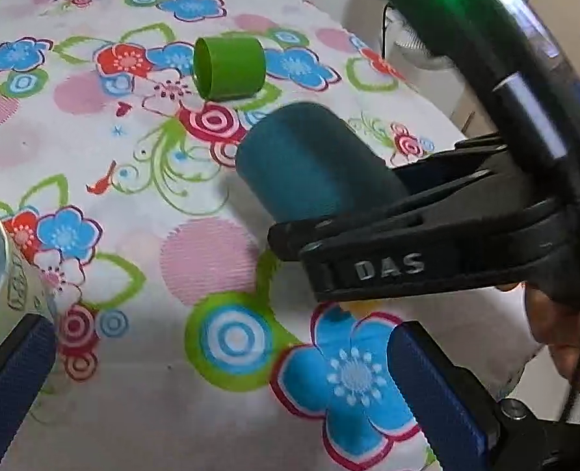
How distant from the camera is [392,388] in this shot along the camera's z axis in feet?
0.66

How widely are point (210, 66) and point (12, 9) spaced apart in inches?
13.83

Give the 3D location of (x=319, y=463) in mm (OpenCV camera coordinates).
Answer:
(18, 110, 171)

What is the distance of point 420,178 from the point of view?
0.21 meters

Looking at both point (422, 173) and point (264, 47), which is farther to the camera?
point (264, 47)

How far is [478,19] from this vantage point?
0.275 ft

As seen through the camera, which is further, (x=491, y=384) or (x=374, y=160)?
(x=491, y=384)

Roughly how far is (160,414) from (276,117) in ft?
0.51

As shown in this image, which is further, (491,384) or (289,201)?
(491,384)

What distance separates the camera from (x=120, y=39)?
34.7 cm

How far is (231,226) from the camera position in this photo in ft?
0.79

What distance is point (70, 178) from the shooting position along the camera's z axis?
0.23 m

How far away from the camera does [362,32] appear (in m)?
0.90

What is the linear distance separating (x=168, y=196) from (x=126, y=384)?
0.12m

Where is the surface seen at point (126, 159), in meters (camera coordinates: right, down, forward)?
(-0.111, -0.052, 0.253)

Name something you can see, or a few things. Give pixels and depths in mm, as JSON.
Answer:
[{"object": "green cup", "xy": [230, 69], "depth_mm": 281}, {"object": "tabletop", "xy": [151, 374], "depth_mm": 178}]

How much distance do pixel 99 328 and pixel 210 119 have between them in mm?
181

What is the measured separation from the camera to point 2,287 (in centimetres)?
12.1
